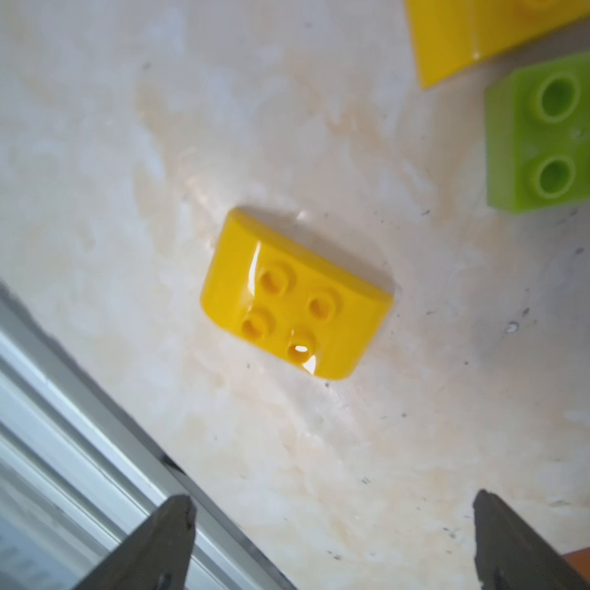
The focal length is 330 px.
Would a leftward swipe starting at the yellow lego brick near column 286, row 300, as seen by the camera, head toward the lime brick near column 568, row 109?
no
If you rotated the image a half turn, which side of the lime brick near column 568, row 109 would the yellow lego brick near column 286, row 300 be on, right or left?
right
